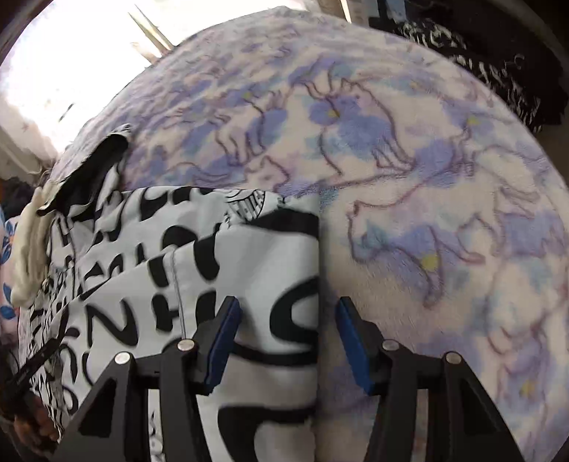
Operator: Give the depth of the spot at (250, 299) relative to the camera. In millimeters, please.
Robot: 118 millimeters
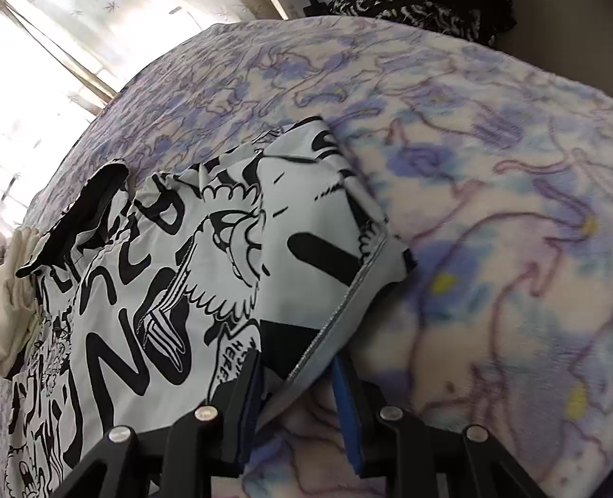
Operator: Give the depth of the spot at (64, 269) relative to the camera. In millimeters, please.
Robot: 335 millimeters
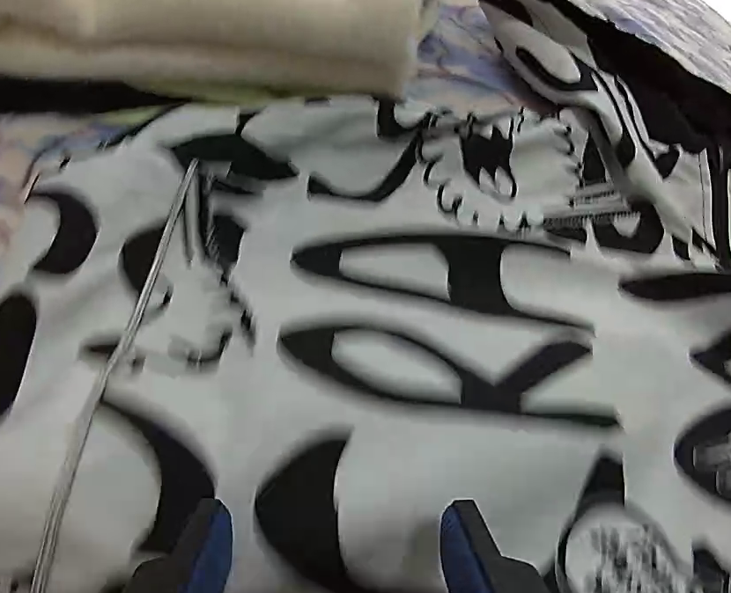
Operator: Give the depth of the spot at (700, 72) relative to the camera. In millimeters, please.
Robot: 492 millimeters
